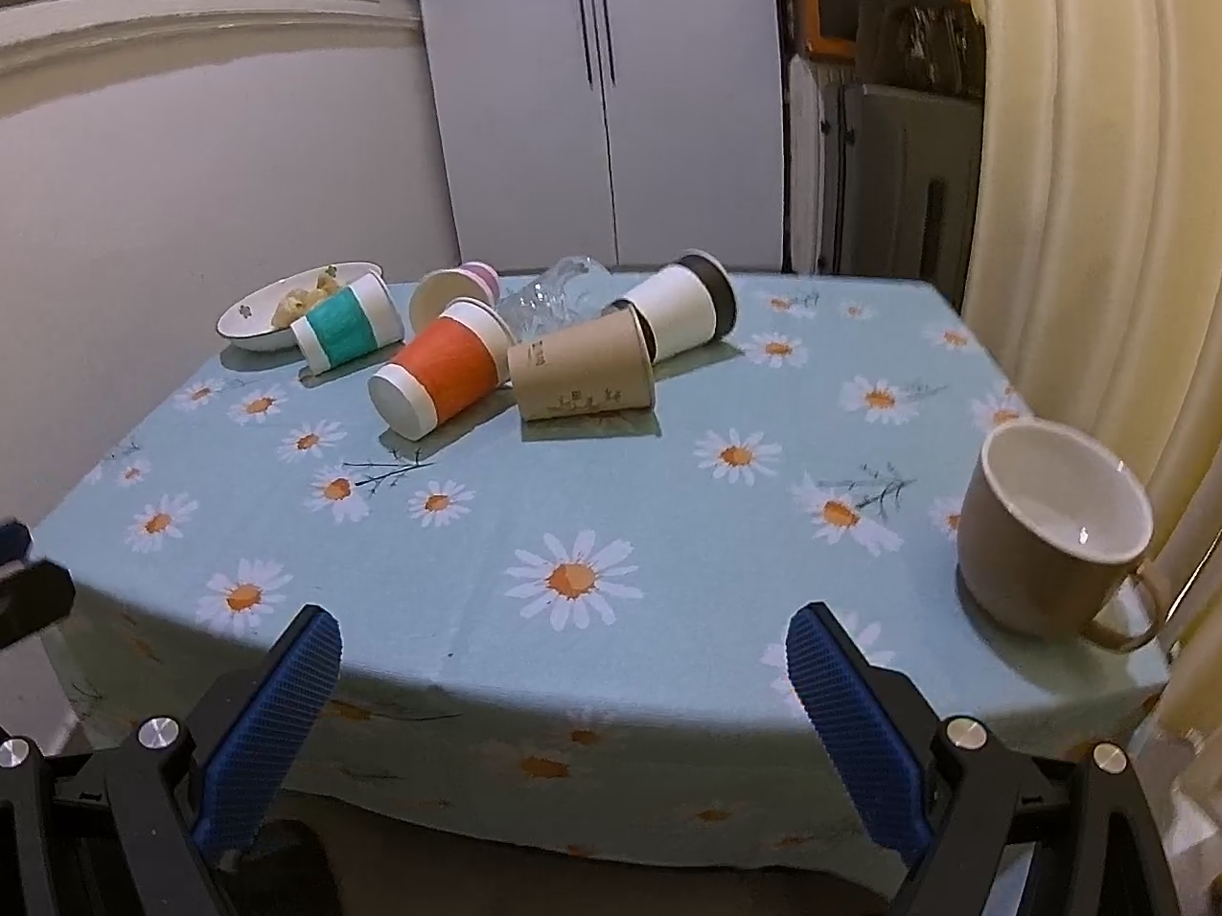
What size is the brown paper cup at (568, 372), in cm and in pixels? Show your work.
Real span ≈ 8.7 cm
Edges: (513, 385), (648, 355)
Span in the image = √((648 - 513)² + (385 - 355)²) = 138 px
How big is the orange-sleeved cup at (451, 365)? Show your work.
Real span ≈ 10.7 cm
Edges: (387, 424), (501, 320)
Span in the image = √((501 - 387)² + (424 - 320)²) = 154 px
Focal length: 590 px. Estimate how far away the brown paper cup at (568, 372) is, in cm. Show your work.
Distance = focal length · real span / span in the image = 590 · 8.7 / 138 = 37.2 cm
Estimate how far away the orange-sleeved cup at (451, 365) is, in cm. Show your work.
Distance = focal length · real span / span in the image = 590 · 10.7 / 154 = 41.0 cm
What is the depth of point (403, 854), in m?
0.53
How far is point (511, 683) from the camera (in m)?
0.24
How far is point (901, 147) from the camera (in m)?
0.92
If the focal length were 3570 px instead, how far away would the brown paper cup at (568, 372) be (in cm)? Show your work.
Distance = focal length · real span / span in the image = 3570 · 8.7 / 138 = 225.1 cm
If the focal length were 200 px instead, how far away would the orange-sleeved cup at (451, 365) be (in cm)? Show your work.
Distance = focal length · real span / span in the image = 200 · 10.7 / 154 = 13.9 cm
